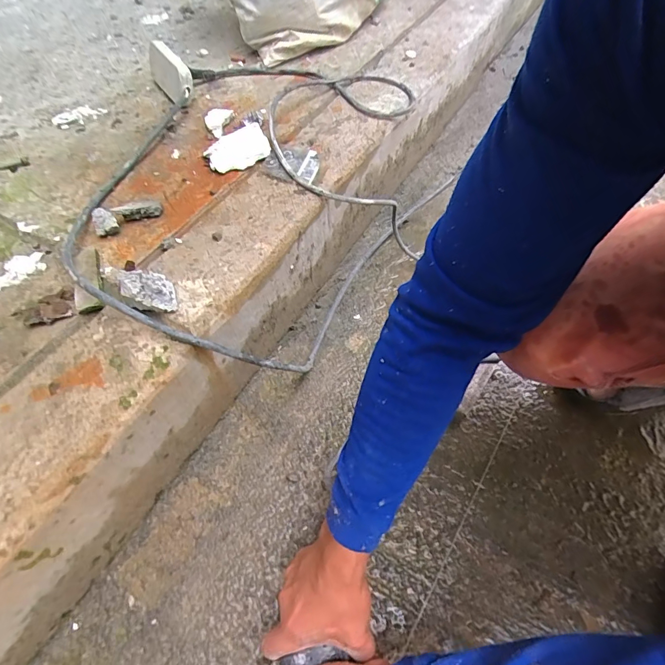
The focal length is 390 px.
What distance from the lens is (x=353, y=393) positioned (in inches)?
22.92

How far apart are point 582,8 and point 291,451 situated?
0.505 metres

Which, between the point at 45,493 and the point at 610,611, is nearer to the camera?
the point at 45,493

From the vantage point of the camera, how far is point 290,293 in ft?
1.884

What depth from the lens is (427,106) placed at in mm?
727

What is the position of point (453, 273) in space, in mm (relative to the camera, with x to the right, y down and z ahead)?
(85, -42, 275)

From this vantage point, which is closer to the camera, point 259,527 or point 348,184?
point 259,527

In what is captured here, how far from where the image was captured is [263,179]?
54.4 centimetres

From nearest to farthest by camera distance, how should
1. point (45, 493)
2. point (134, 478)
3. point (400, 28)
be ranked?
1. point (45, 493)
2. point (134, 478)
3. point (400, 28)

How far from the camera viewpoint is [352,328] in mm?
642

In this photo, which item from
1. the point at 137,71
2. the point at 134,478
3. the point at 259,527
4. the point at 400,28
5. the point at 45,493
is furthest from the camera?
the point at 400,28

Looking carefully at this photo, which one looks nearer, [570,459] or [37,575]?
[37,575]

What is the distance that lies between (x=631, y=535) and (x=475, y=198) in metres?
0.493

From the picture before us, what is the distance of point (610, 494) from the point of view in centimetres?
50.6

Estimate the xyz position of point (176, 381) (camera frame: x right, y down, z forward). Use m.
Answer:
(-0.168, 0.053, 0.418)

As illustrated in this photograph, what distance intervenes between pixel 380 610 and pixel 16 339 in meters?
0.495

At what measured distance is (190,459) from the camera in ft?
1.724

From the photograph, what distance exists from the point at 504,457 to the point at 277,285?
0.388 m

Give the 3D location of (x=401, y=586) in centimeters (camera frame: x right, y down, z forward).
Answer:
(8.0, 29.7, 45.5)

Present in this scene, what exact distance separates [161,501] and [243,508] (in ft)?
0.348

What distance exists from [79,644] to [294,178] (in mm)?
611

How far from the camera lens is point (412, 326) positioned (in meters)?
0.305

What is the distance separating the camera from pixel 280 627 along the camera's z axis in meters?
0.364
